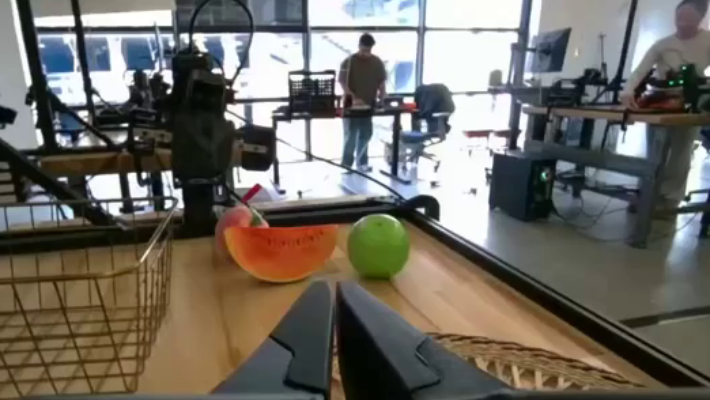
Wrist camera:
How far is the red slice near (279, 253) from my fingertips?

44 centimeters.

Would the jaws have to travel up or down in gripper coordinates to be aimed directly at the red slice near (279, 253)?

Down.

